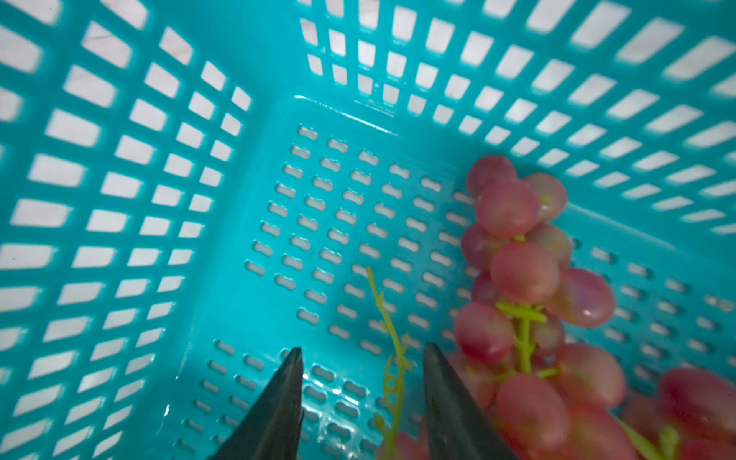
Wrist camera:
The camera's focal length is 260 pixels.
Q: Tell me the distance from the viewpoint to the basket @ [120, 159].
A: ~7.8 cm
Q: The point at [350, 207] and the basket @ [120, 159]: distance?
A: ~8.0 cm
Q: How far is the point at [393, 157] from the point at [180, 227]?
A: ~9.3 cm
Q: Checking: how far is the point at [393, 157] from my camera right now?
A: ~11.9 cm
